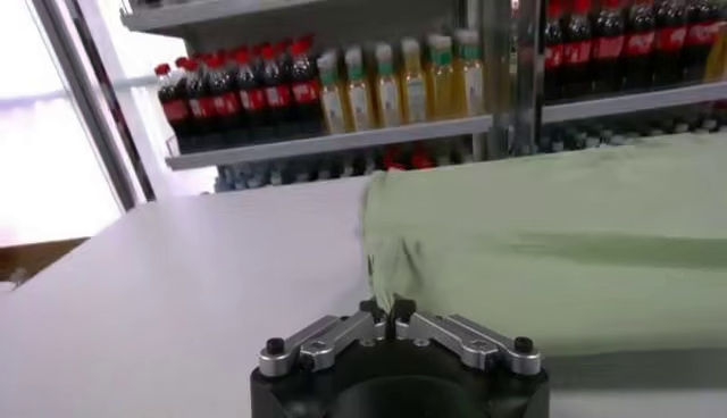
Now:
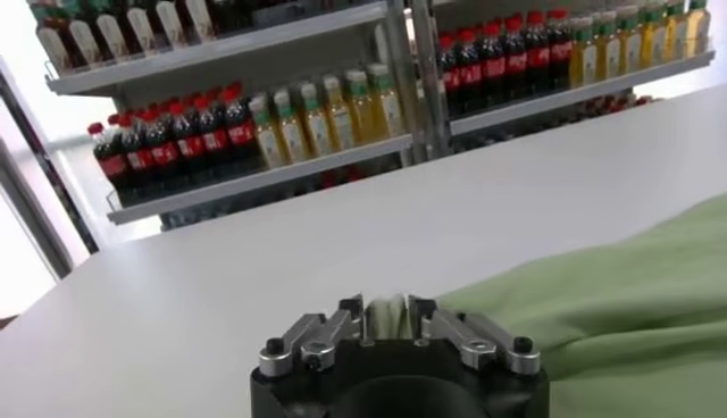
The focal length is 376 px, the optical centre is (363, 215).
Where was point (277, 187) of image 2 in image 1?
[336, 155]
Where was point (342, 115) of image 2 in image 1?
[417, 84]
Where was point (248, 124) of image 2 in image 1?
[313, 82]
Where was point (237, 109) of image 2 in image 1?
[305, 65]
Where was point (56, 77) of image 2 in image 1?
[129, 12]
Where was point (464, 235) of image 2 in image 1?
[571, 275]
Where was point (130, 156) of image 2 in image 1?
[191, 102]
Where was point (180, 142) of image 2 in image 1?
[241, 94]
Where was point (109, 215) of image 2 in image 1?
[167, 160]
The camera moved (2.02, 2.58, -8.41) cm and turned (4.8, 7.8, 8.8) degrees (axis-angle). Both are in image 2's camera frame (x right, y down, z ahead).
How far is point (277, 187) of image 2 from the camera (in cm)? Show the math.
Match in image 1: (336, 155)
Lens distortion: small
With the camera's turn undone = (336, 155) rotated by (-4.8, -7.8, -8.8) degrees = (278, 195)
Disparity in y = 195 - 187 = 8 px, too small to triangulate
Estimated depth ≈ 132.0 cm
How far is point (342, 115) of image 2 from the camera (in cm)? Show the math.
Match in image 1: (417, 84)
Lens distortion: small
With the camera's turn undone = (417, 84) rotated by (-4.8, -7.8, -8.8) degrees = (347, 116)
Disparity in x = 347 - 342 = 5 px, too small to triangulate
Estimated depth ≈ 105.3 cm
